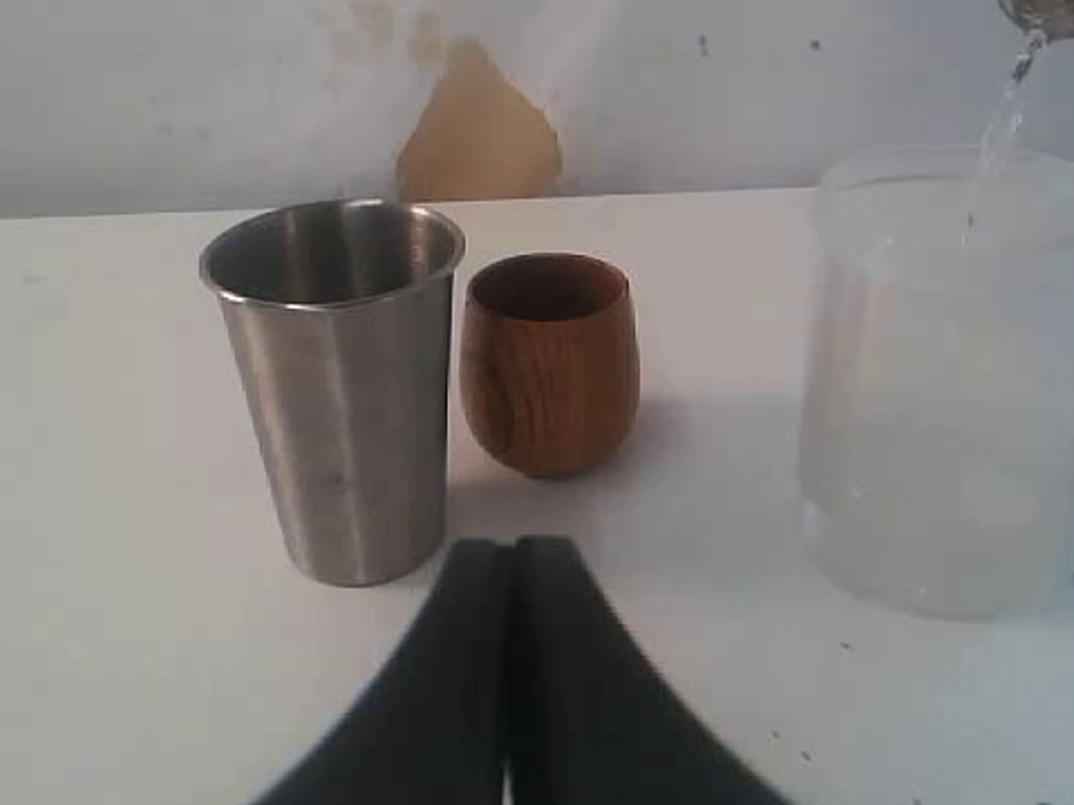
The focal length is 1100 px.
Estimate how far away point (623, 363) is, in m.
0.446
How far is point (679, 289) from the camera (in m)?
0.621
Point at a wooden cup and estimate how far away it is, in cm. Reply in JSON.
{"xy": [549, 332], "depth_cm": 42.2}
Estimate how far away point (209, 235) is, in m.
0.707
